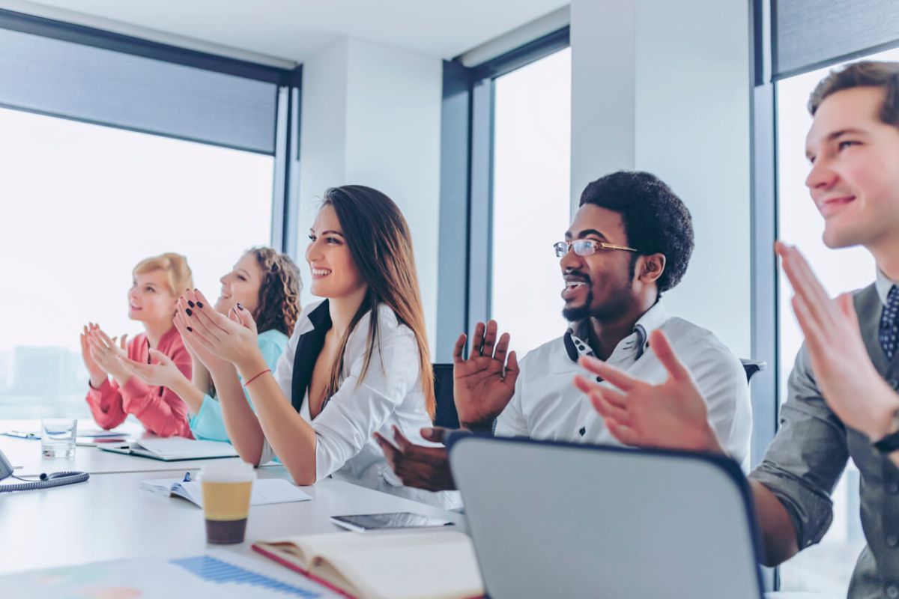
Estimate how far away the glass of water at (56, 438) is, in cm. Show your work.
Opposite edges: (58, 418), (58, 458)
Real size across the view ≈ 10.0 cm
Apparent size = 458 - 418 = 40 px
Focal length ≈ 810 px
Depth = focal length · real size / apparent size = 810 · 10.0 / 40 = 202.5 cm
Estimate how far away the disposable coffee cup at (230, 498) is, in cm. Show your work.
Opposite edges: (227, 461), (227, 545)
Real size across the view ≈ 12.0 cm
Apparent size = 545 - 461 = 84 px
Depth = focal length · real size / apparent size = 810 · 12.0 / 84 = 115.7 cm
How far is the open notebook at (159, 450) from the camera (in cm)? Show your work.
Opposite edges: (97, 447), (235, 451)
Real size across the view ≈ 37.6 cm
Apparent size = √((235 - 97)² + (451 - 447)²) = 138 px
Depth = focal length · real size / apparent size = 810 · 37.6 / 138 = 220.7 cm
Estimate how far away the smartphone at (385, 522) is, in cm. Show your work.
Opposite edges: (334, 525), (448, 519)
Real size across the view ≈ 18.1 cm
Apparent size = √((448 - 334)² + (525 - 519)²) = 114 px
Depth = focal length · real size / apparent size = 810 · 18.1 / 114 = 128.6 cm
